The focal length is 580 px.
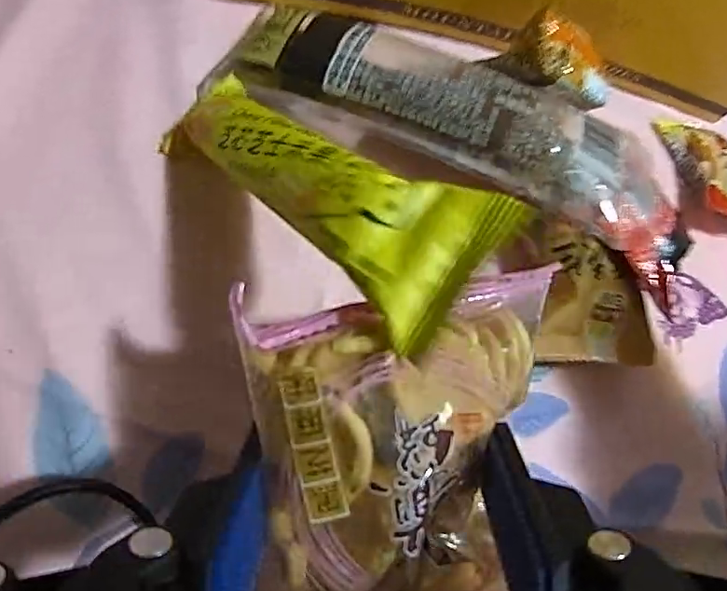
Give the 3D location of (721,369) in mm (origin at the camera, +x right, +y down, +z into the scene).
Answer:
(180, 38, 247)

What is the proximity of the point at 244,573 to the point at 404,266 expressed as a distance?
0.206 ft

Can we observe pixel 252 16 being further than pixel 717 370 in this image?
No

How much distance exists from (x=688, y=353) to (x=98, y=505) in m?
0.253

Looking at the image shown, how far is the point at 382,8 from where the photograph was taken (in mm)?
231

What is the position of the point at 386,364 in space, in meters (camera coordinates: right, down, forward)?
(0.004, 0.012, 0.103)

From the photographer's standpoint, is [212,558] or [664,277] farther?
[664,277]

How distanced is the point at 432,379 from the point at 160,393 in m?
0.096

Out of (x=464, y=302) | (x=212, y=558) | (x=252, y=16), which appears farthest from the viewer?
(x=252, y=16)

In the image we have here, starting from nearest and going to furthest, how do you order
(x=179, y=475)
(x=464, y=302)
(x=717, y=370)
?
(x=464, y=302)
(x=179, y=475)
(x=717, y=370)

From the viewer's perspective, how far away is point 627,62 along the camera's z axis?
26.1 cm

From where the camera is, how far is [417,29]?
0.244 m

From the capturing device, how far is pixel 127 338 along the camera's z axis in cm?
16.6

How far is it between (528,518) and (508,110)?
14.1 cm

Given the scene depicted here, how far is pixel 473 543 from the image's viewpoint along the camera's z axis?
0.340 feet

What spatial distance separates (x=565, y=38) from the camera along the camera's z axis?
7.40 inches

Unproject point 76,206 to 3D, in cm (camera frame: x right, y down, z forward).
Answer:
(-9.6, -2.9, 17.3)

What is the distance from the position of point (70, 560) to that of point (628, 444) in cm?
20.9

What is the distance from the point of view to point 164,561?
0.236 ft

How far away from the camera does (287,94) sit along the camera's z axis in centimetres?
19.6

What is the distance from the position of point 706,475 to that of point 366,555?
0.206 meters

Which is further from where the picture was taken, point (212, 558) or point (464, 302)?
point (464, 302)

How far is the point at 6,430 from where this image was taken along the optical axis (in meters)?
0.145
